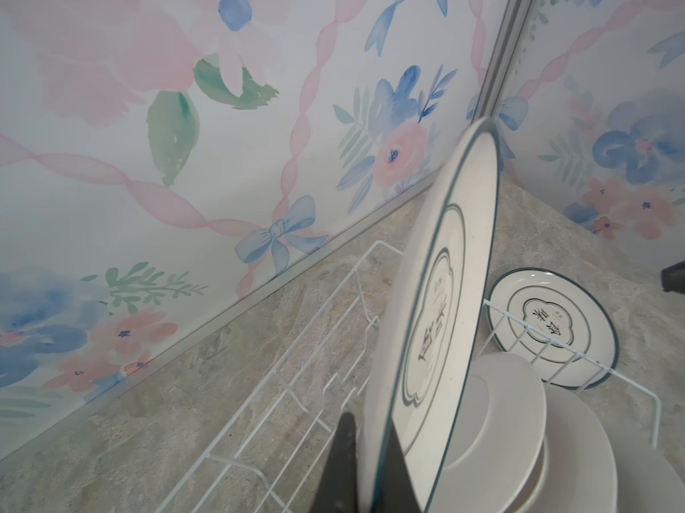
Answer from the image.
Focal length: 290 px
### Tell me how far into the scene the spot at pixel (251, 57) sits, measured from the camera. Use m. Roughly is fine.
0.30 m

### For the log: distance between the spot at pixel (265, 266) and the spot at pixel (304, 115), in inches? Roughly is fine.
9 in

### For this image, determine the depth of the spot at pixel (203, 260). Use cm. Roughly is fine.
41 cm

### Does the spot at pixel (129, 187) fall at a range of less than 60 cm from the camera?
yes

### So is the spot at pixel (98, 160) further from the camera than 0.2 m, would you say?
yes

